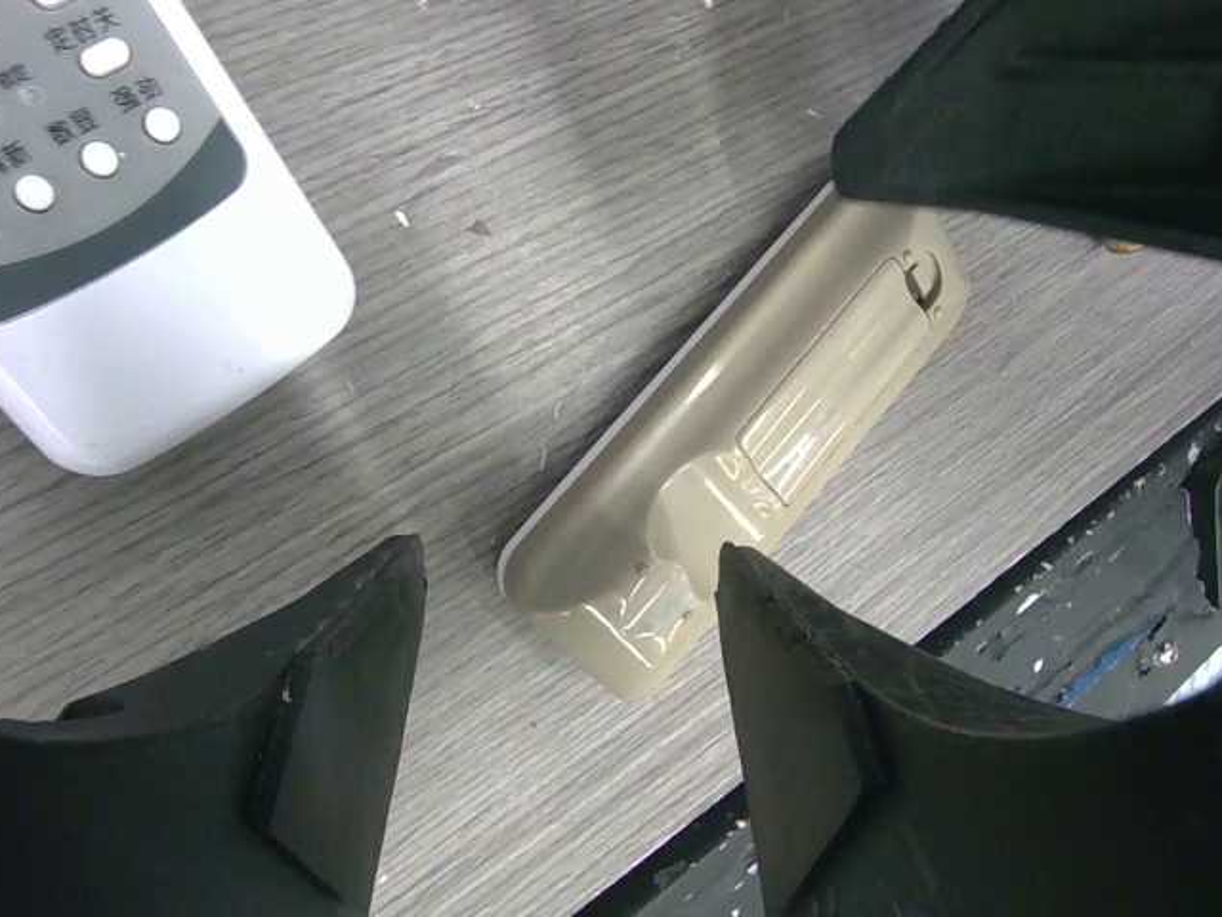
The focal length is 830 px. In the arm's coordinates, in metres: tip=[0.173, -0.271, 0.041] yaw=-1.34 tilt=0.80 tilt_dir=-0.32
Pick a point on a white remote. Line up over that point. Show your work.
White remote: pixel (23, 148)
Where the gripper would land: (535, 543)
Gap right in the picture ≈ -0.076 m
Gap up in the picture ≈ 0.067 m
Picture right, in the arm's axes = (cos(yaw), sin(yaw)) = (cos(-1.34), sin(-1.34)) = (0.229, -0.973)
Picture up, in the arm's axes = (-sin(yaw), cos(yaw)) = (0.973, 0.229)
Move = gap right · picture right + gap up · picture up = -0.076 · (0.229, -0.973) + 0.067 · (0.973, 0.229) = (0.048, 0.089) m
Goal = tip + move = (0.173, -0.271) + (0.048, 0.089) = (0.221, -0.182) m
Distance to move = √(0.048² + 0.089²) = 0.101 m
Lined up before the move (within 0.02 m)? 0.101 ≥ 0.02, so no
